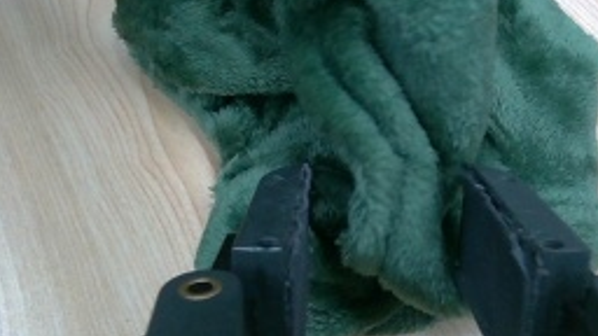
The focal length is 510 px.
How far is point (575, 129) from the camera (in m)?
0.13
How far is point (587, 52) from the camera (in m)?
0.13
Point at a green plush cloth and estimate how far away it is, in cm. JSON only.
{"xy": [370, 50], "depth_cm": 11.7}
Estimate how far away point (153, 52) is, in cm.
15.3
